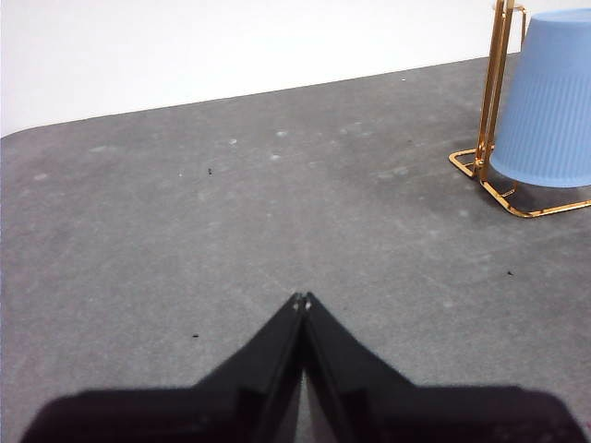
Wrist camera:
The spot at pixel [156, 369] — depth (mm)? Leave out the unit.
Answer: 262
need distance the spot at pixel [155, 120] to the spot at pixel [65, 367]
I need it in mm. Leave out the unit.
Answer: 459
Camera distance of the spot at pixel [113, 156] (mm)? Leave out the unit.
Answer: 545
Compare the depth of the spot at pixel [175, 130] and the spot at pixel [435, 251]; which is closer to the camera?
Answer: spot at pixel [435, 251]
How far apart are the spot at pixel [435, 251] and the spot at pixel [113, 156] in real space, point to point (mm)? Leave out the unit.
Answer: 426
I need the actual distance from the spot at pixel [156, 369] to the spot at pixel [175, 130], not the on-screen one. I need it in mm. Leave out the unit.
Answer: 419
